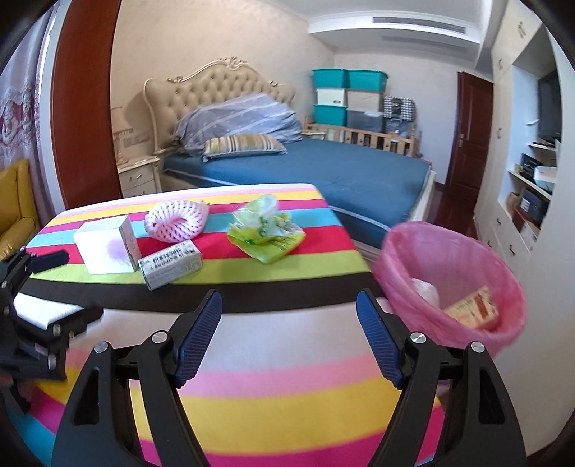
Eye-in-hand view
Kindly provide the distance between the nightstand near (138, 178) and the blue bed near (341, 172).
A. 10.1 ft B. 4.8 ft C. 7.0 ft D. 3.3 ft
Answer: B
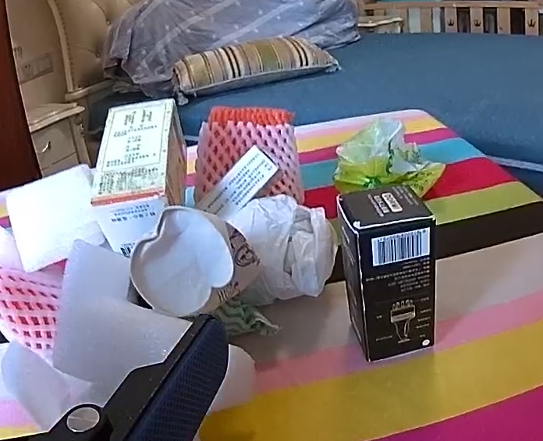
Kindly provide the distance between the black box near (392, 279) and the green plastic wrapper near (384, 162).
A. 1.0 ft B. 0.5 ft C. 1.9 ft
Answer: B
